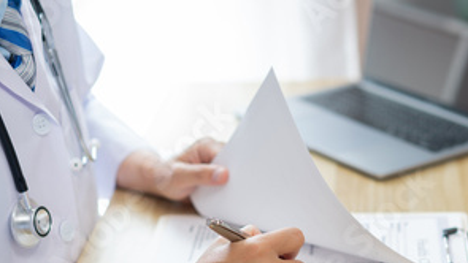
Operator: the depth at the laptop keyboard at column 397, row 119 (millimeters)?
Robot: 1567mm.
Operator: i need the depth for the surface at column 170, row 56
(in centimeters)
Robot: 212.8cm.
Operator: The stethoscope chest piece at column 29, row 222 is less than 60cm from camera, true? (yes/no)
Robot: No.
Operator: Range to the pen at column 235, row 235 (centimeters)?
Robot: 113.1cm.
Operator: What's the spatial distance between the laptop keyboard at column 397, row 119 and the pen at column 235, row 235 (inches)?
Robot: 19.0in.
